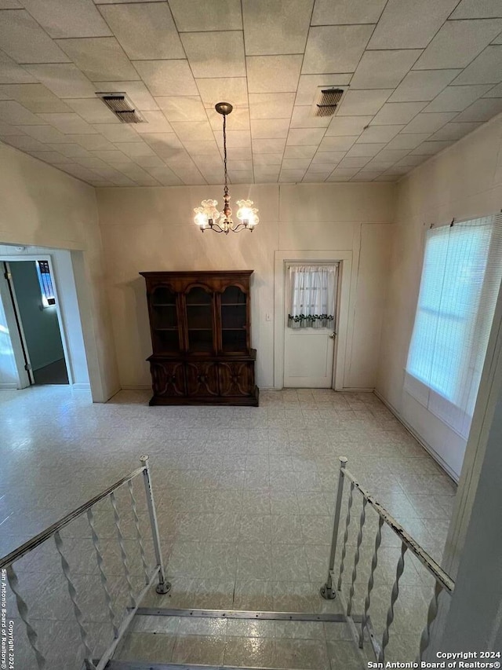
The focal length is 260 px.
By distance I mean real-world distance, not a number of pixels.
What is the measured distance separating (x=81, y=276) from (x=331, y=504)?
400cm

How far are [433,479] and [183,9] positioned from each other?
3.71 metres

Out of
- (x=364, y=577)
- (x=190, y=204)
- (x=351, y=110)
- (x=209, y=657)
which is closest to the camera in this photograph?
(x=209, y=657)

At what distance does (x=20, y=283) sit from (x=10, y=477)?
11.5ft

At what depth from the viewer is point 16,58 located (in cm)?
147

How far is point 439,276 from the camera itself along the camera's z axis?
2.58 m

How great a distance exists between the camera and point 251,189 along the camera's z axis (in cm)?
360

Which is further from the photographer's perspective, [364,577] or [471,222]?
[471,222]

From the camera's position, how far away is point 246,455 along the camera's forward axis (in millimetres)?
2732

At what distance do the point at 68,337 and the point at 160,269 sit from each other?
1.92m

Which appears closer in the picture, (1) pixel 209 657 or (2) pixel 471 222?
(1) pixel 209 657

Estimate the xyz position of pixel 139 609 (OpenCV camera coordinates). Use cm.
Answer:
(-63, 155, 145)

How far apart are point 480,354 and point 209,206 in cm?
252

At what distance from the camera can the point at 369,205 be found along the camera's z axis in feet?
11.8

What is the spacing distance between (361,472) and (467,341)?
1.52m

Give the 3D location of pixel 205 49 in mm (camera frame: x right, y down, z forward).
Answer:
(-249, -1574, 1415)

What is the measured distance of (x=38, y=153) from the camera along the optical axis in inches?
104

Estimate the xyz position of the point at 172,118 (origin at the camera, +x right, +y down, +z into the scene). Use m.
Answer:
(-0.63, -1.72, 2.04)

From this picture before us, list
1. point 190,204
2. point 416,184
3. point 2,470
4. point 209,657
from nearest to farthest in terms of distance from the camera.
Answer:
1. point 209,657
2. point 2,470
3. point 416,184
4. point 190,204

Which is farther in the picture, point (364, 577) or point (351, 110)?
point (351, 110)

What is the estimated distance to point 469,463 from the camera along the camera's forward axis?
96 cm

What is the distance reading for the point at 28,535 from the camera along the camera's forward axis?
6.23 ft

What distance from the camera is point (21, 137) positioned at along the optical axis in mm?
2322
